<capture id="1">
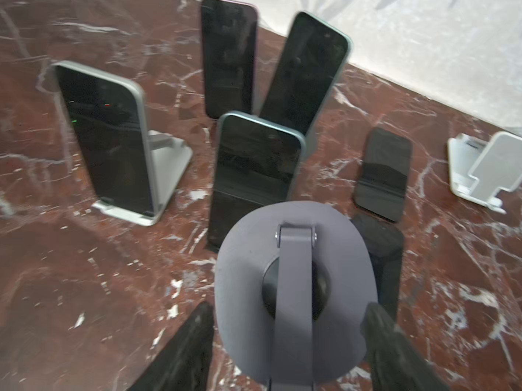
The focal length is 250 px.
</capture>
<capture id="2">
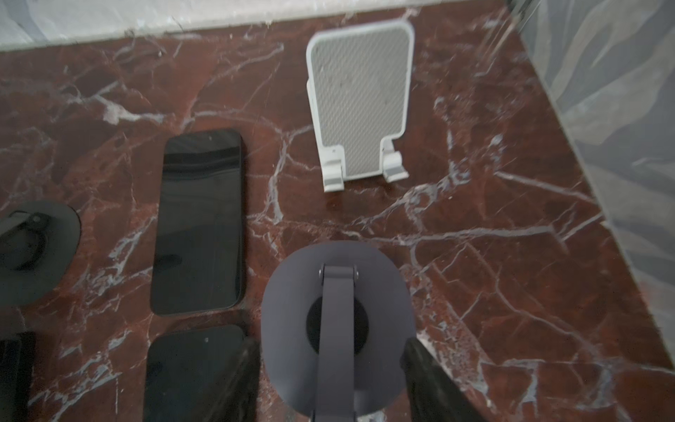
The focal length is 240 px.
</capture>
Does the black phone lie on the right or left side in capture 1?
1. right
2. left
1. right
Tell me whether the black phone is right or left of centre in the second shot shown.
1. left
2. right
1. left
